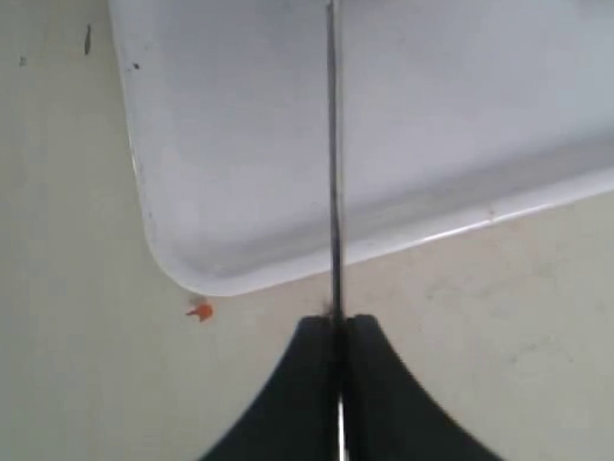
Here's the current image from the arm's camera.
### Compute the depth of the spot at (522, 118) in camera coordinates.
0.183 m.

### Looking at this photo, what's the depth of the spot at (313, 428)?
0.079 m.

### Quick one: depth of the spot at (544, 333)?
0.174 m.

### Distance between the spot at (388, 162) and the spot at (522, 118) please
0.045 m.

